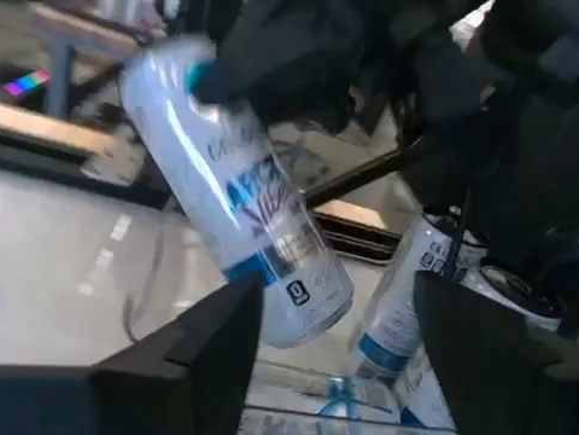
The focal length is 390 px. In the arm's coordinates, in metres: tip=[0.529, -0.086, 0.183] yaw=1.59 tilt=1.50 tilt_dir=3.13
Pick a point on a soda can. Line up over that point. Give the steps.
Soda can: at (490, 279)
Going straight down, the gripper lands: below the picture
Offset right in the picture: about 0.112 m
Offset up in the picture: about 0.104 m
Picture right, in the arm's axes = (cos(yaw), sin(yaw)) = (cos(1.59), sin(1.59)) = (-0.019, 1.000)
Picture up, in the arm's axes = (-sin(yaw), cos(yaw)) = (-1.000, -0.019)
Move = offset right * picture right + offset up * picture up = 0.112 * (-0.019, 1.000) + 0.104 * (-1.000, -0.019) = (-0.106, 0.110) m
Goal = tip + move = (0.529, -0.086) + (-0.106, 0.110) = (0.423, 0.024) m
Length of the move = sqrt((-0.106)^2 + 0.110^2) = 0.153 m
Lined up before moving (within 0.02 m)? 0.153 >= 0.02, so no
